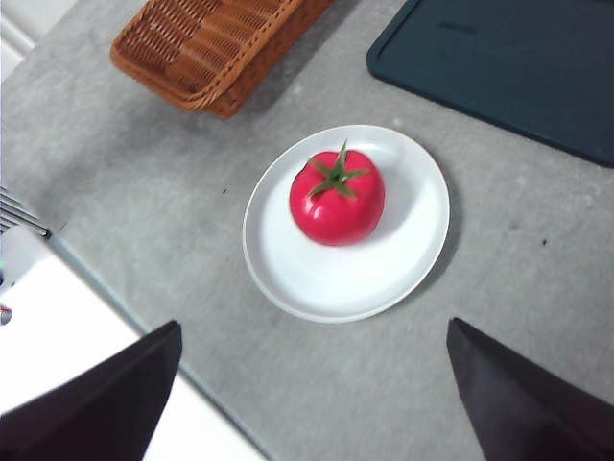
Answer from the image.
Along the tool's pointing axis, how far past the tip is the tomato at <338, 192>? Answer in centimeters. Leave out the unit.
21.9
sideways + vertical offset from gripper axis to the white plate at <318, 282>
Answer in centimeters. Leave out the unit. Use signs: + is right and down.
[0.3, 10.8]
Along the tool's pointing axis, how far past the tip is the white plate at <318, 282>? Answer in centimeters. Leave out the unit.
23.0
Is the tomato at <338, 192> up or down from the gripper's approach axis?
down
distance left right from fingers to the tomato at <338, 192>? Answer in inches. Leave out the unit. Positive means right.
0.7
